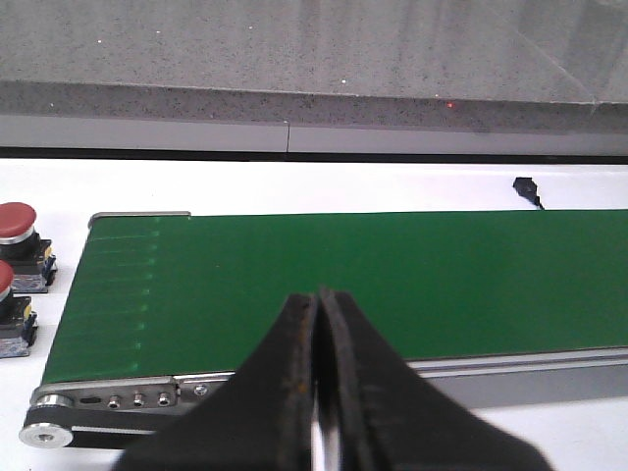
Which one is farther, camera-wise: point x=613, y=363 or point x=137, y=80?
Point x=137, y=80, by depth.

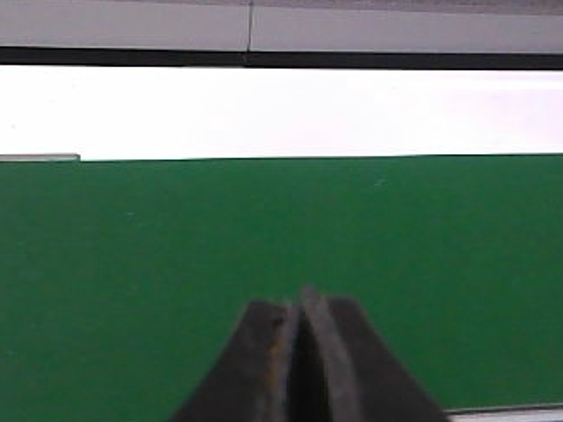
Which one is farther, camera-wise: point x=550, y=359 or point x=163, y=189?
Point x=163, y=189, by depth.

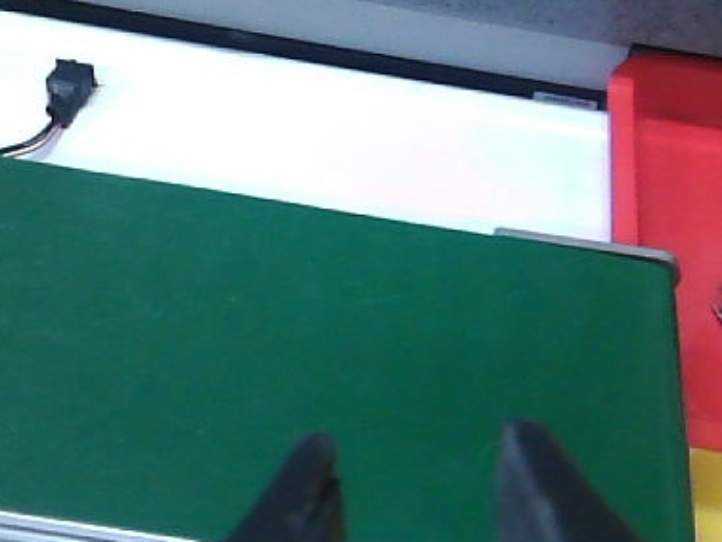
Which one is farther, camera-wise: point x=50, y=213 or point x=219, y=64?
Point x=219, y=64, by depth.

